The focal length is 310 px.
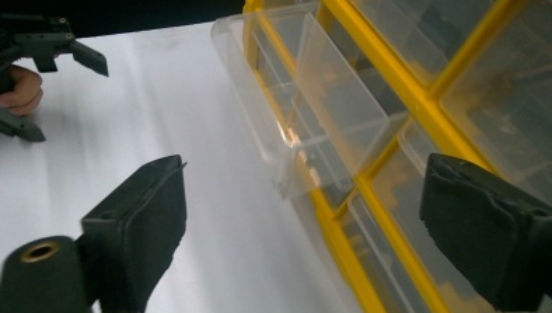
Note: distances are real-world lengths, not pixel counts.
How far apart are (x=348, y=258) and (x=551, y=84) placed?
231 mm

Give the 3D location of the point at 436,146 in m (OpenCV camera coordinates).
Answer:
(0.091, -0.006, 0.172)

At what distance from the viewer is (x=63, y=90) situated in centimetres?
40.1

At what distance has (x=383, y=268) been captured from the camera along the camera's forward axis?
263mm

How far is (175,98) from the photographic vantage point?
0.419 meters

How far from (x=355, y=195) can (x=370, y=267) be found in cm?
7.8

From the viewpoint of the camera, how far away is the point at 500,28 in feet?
0.442

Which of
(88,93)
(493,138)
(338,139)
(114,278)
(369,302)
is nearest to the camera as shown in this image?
(114,278)

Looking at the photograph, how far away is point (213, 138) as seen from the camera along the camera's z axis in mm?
394

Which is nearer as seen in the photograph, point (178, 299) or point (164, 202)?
point (164, 202)

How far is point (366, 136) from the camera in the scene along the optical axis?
0.648ft

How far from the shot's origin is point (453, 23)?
6.06 inches

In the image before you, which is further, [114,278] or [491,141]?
[491,141]

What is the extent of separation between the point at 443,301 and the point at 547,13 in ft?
0.573

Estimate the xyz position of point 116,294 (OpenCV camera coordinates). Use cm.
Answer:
(-3.4, 2.9, 6.4)

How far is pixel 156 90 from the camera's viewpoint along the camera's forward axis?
422 mm

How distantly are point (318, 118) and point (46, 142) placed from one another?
1.056ft

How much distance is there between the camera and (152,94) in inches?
16.44

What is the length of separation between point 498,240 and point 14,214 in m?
0.404

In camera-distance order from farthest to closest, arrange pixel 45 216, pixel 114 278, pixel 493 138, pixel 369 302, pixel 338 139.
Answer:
pixel 45 216 → pixel 369 302 → pixel 338 139 → pixel 493 138 → pixel 114 278

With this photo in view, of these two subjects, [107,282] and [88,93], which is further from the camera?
[88,93]

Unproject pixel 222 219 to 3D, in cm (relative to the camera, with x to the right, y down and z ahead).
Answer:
(-6.0, 7.0, 33.9)

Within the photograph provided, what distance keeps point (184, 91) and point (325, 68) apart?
0.825ft
